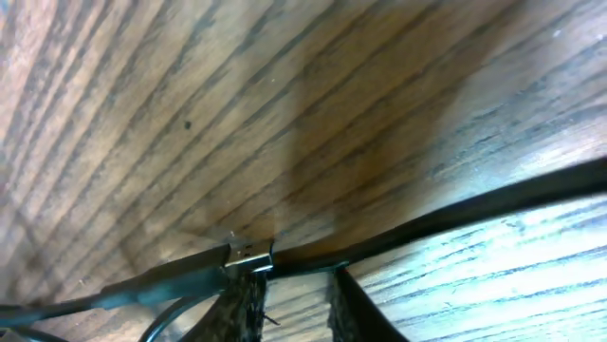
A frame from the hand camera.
the silvery plug at (248, 256) z-depth: 10 cm
